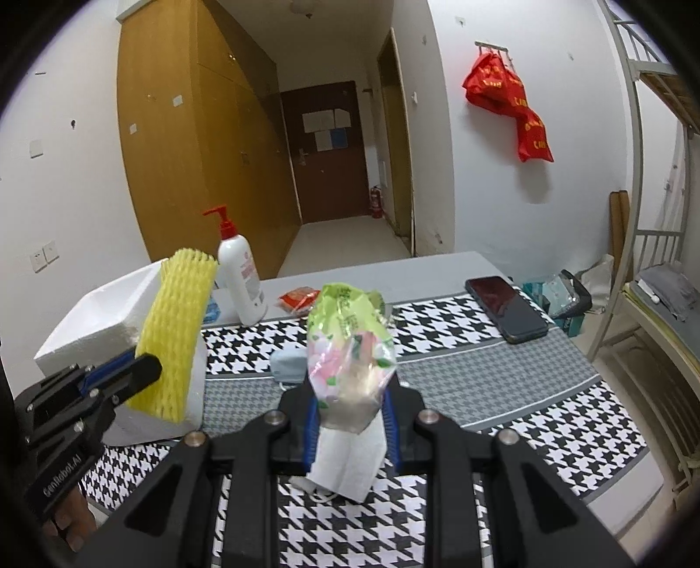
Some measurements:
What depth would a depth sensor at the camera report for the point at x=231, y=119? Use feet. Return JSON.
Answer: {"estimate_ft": 4.8}
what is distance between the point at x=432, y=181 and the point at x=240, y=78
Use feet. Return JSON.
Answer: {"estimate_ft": 5.9}
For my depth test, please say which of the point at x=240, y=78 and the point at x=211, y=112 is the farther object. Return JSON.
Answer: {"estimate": "point at x=240, y=78"}
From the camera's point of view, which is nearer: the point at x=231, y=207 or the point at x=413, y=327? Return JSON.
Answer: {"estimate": "point at x=413, y=327"}
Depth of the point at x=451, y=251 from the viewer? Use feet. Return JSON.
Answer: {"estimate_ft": 4.5}
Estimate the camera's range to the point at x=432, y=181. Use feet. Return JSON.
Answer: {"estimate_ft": 4.9}
